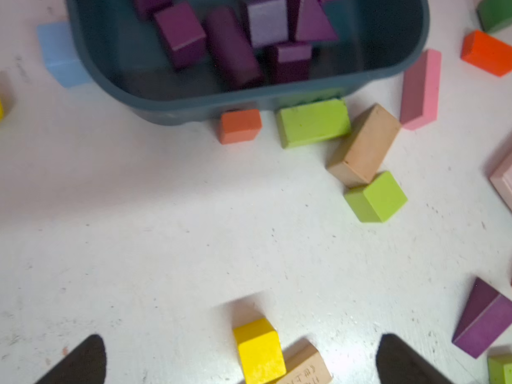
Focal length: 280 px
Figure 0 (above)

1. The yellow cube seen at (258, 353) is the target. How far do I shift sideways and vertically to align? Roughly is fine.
1 centimetre right; 9 centimetres down
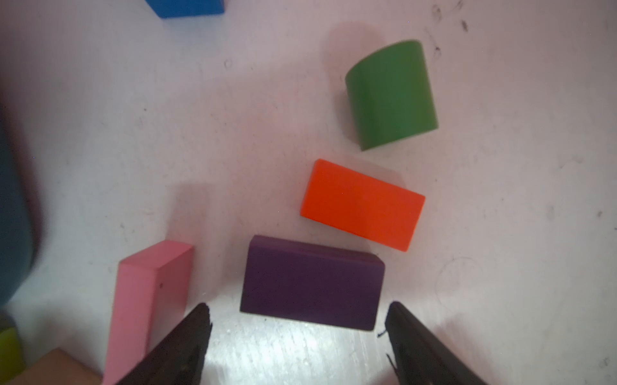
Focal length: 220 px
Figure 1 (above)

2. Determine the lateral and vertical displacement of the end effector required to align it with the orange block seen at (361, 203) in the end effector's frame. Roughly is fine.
3 centimetres right; 4 centimetres up
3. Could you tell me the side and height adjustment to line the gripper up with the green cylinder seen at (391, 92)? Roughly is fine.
3 centimetres right; 8 centimetres up
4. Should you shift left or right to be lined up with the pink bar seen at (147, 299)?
Left
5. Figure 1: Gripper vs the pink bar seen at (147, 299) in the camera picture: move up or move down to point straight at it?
Up
